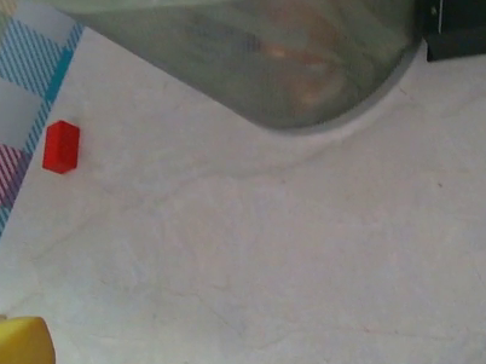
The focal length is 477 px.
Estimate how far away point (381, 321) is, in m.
0.344
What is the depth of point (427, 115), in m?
0.378
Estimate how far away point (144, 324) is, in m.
0.460
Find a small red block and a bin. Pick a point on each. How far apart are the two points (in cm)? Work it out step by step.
Small red block: at (61, 145), depth ≈ 59.2 cm
Bin: at (261, 51), depth ≈ 30.8 cm
Gap across the image ≈ 26.6 cm
Depth gap = 59.2 - 30.8 = 28.4 cm
Distance = √(gap across the image² + depth gap²) = √(26.6² + 28.4²) = 38.9 cm
